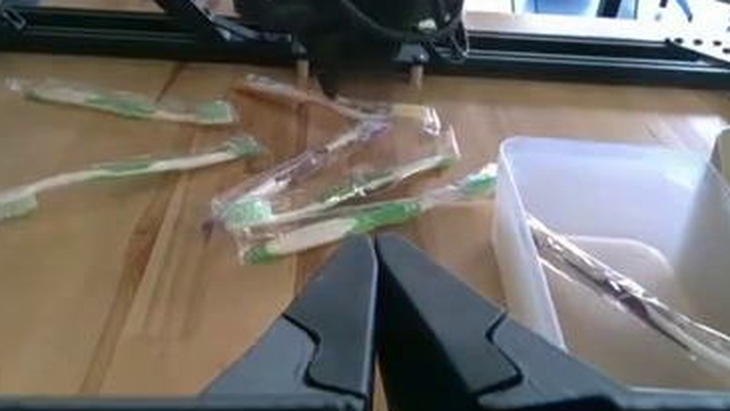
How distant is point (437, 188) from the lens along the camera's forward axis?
45.8cm

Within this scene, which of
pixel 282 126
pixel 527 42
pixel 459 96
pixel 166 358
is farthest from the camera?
pixel 527 42

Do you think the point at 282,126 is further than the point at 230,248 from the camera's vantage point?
Yes

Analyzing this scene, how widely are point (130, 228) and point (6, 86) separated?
0.777 ft

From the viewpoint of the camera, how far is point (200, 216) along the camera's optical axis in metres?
0.418

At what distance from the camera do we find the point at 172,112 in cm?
51.4

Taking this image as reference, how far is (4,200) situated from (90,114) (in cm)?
12.9

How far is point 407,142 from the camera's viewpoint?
510 millimetres

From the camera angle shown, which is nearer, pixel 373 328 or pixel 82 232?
pixel 373 328

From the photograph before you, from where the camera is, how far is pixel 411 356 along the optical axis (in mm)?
82

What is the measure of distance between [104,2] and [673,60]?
0.592 meters

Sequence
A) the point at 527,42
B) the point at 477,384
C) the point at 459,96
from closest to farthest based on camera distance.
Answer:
the point at 477,384 → the point at 459,96 → the point at 527,42

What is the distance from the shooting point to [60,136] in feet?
1.563

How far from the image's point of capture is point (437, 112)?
0.555m

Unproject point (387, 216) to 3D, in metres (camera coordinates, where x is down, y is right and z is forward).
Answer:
(0.006, 0.014, 0.430)

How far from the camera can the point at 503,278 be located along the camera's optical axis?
1.284 feet

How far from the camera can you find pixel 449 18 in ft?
1.369

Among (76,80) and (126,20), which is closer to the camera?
(76,80)

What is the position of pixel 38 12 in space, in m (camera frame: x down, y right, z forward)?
(-0.192, -0.328, 0.610)

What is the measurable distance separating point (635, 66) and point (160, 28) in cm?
46.3

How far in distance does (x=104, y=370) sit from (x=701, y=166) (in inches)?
14.03

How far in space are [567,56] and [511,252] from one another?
35.4 cm

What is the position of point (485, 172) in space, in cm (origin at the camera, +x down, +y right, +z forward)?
(-2.5, 8.7, 47.7)
